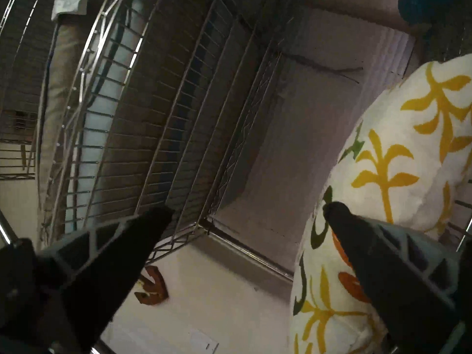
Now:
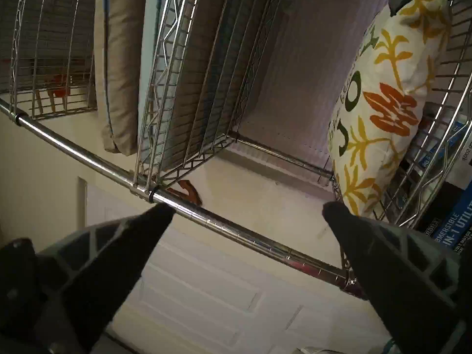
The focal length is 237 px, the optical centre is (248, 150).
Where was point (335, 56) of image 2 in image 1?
[333, 144]
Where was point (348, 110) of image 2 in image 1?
[313, 246]
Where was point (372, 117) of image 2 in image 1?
[341, 275]
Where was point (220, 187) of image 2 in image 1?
[191, 282]
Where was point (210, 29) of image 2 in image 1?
[158, 112]
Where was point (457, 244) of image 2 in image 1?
out of view
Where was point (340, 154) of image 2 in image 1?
[294, 311]
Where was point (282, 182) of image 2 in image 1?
[263, 288]
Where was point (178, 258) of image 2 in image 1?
[141, 351]
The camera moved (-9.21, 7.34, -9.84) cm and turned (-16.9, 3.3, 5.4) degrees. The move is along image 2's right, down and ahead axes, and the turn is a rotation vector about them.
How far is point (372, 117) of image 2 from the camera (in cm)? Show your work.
In image 1: (341, 275)
Lens distortion: too large to triangulate
Depth by eye ~ 28.8 cm
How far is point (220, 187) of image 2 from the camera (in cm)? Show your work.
In image 1: (191, 282)
Lens distortion: too large to triangulate
Depth by eye ~ 93.1 cm
